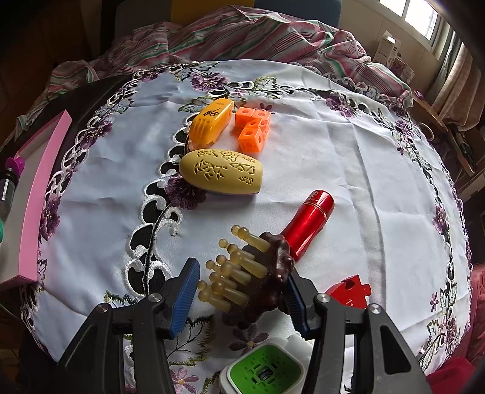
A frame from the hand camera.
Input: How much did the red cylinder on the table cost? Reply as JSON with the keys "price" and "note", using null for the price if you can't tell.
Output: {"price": null, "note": "The photo doesn't show what the red cylinder cost, so I can't tell."}
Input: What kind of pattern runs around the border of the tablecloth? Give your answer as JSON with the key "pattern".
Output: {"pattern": "floral, with purple flowers, green leaves and dark scrolling shapes"}
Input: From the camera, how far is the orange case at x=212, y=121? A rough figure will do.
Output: 17 cm
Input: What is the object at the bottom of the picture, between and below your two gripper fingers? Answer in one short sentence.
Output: It's a white object with a bright green panel, though I can't be sure what it's for.
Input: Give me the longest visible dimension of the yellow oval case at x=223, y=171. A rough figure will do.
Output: 7 cm
